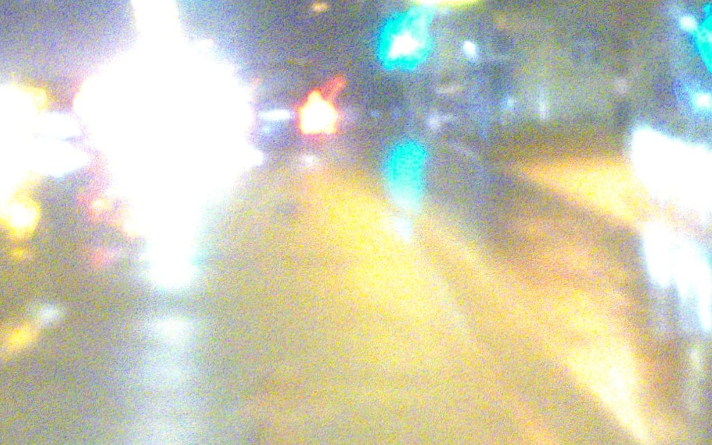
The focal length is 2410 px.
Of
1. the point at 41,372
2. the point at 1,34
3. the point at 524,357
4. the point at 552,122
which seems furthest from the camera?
the point at 1,34

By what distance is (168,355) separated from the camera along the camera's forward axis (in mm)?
12353

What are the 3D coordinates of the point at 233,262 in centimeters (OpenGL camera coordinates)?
(-88, -29, -1736)

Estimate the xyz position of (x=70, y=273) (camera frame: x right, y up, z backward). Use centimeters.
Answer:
(-197, -35, -1659)

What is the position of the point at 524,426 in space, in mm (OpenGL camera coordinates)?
(692, -834, -9948)

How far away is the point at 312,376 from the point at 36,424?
66.5 inches

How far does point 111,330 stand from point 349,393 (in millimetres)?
2872

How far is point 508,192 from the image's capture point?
190 ft

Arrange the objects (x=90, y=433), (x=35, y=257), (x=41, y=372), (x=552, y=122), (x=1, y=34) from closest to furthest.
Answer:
(x=90, y=433)
(x=41, y=372)
(x=35, y=257)
(x=552, y=122)
(x=1, y=34)

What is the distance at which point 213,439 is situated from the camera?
31.3 ft

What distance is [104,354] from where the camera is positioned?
12232 mm

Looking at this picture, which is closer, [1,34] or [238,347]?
[238,347]

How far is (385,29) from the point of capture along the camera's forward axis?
189 feet

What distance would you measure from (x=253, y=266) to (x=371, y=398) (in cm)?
721

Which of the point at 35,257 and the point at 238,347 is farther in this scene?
the point at 35,257

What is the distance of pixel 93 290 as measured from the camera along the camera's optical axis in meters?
15.5

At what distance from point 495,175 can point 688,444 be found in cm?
4233

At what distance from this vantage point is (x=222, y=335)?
13.0 m

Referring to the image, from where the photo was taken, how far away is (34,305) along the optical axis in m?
14.6

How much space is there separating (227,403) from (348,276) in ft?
20.3

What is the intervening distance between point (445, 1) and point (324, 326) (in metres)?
44.9

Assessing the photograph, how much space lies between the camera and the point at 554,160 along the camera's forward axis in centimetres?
5767

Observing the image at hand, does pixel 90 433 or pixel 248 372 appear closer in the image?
pixel 90 433
